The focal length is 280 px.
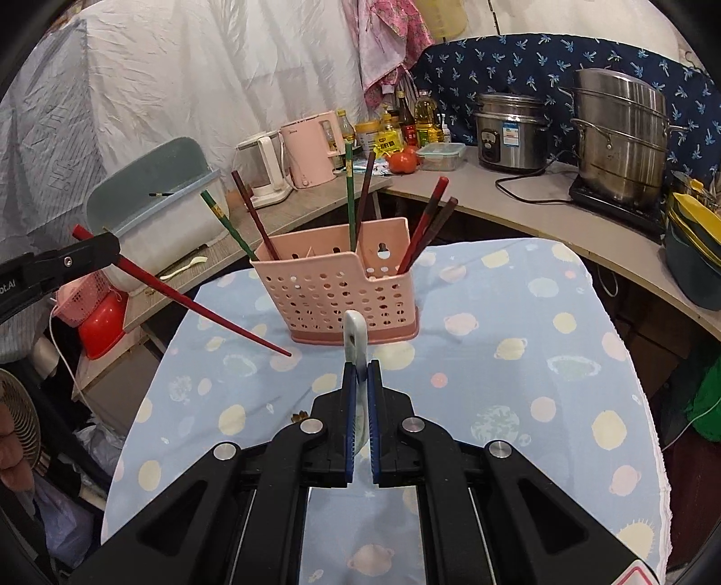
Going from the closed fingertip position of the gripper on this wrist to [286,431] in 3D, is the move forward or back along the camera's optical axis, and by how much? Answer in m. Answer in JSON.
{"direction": "back", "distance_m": 0.054}

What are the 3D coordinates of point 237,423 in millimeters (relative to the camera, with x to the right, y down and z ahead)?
(-165, 159, 318)

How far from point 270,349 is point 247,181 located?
0.73 metres

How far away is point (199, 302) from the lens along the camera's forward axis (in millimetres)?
528

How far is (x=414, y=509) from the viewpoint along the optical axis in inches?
8.13

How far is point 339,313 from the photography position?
1.142 ft

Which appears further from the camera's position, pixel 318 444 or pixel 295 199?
pixel 295 199

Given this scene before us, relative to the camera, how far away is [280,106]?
2.669 ft

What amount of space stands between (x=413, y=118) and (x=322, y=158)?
0.46 meters

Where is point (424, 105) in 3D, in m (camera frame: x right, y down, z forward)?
(0.230, -0.737, 0.836)

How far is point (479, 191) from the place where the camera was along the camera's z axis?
0.65 meters

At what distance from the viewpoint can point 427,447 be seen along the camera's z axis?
6.8 cm

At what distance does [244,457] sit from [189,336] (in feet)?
1.62

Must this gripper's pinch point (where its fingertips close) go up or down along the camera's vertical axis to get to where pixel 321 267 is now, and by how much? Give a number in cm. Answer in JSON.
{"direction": "up", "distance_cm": 7.5}

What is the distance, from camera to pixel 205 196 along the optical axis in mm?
256

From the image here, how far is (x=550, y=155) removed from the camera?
80.6 cm

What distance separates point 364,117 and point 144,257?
100.0 cm

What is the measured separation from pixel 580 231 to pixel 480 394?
43.7 cm

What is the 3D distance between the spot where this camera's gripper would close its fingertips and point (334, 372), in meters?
0.23

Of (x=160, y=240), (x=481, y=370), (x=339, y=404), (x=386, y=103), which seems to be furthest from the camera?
(x=386, y=103)

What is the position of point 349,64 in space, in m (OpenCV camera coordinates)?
(-0.055, -0.983, 0.839)

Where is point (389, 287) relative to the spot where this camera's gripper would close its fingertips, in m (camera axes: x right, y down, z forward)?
(0.028, -0.054, 0.184)

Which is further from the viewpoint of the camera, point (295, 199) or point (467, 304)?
point (295, 199)

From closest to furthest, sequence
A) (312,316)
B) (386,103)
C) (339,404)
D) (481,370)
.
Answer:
1. (339,404)
2. (481,370)
3. (312,316)
4. (386,103)

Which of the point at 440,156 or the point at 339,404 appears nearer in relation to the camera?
the point at 339,404

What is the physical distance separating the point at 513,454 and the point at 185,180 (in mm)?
926

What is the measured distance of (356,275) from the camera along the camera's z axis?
30.2 cm
